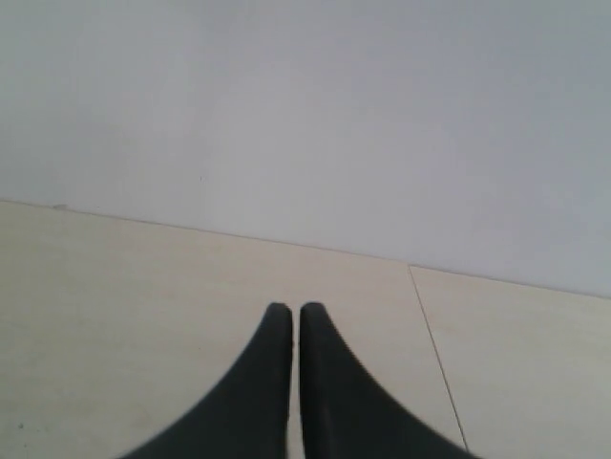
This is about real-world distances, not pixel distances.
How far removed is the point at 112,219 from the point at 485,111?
59.3 centimetres

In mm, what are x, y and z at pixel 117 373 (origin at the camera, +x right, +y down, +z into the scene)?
(-215, 190, 549)

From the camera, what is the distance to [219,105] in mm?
655

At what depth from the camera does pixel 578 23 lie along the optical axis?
1.955ft

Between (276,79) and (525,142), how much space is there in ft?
1.234

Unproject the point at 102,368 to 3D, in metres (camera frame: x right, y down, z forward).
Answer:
(-0.233, 0.184, 0.550)

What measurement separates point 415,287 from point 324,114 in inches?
13.20

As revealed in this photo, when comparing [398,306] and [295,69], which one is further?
[398,306]

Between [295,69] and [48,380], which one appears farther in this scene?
[295,69]

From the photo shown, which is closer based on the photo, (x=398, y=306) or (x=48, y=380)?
(x=48, y=380)

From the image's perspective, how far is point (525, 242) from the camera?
2.660 feet

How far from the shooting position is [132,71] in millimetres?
625

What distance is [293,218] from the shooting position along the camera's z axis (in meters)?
0.774

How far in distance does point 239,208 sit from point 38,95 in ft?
1.047

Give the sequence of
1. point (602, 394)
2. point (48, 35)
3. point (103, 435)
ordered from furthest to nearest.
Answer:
point (602, 394) → point (48, 35) → point (103, 435)

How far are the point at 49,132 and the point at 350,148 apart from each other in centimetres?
43.3

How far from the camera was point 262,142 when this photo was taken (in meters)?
0.689

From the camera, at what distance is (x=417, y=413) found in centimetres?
59.5

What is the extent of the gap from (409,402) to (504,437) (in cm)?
12.3

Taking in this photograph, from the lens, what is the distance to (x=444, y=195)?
752 mm

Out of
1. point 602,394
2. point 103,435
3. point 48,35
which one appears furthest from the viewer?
point 602,394

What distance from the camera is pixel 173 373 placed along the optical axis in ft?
1.851

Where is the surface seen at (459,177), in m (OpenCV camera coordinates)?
(0.241, -0.050, 0.731)
